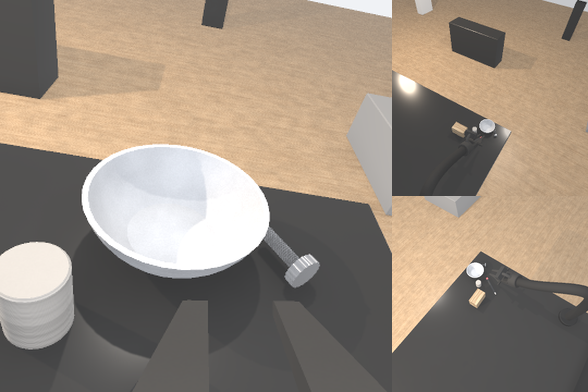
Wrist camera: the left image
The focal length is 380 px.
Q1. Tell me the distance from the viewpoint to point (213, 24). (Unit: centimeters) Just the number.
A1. 271.5

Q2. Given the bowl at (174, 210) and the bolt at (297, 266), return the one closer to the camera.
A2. bolt

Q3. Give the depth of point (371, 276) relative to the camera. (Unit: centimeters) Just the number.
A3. 22.6

